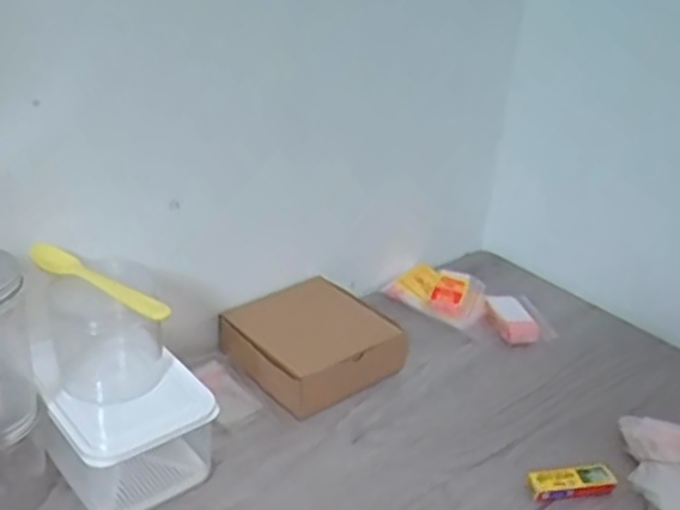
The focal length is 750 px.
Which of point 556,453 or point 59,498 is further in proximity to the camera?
point 556,453

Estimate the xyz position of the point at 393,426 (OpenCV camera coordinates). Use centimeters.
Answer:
(5.8, 18.7, 82.3)

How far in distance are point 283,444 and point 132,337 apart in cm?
18.9

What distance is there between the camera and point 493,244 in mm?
1189

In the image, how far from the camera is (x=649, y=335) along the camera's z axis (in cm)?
102.7

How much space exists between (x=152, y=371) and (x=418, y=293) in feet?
1.44

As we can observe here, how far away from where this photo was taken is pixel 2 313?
1.944ft

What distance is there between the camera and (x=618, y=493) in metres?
0.74

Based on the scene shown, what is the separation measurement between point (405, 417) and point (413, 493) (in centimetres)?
11.9

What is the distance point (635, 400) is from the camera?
84.6 cm

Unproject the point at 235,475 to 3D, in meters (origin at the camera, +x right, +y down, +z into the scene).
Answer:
(-0.101, 0.214, 0.729)

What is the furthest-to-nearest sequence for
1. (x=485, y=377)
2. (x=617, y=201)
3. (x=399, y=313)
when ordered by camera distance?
(x=399, y=313), (x=485, y=377), (x=617, y=201)

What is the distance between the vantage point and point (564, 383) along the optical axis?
878 mm

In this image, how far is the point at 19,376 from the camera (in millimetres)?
665

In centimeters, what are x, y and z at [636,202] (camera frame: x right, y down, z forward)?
(29.2, -5.1, 75.2)

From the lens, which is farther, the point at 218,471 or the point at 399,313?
the point at 399,313

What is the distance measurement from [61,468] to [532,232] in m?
0.69

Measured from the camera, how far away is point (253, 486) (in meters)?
0.72

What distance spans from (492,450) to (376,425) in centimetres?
12.6

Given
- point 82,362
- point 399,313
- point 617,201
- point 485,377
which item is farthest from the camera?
point 399,313

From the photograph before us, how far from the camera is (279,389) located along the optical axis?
2.701ft

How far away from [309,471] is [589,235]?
448 millimetres

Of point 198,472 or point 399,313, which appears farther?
point 399,313
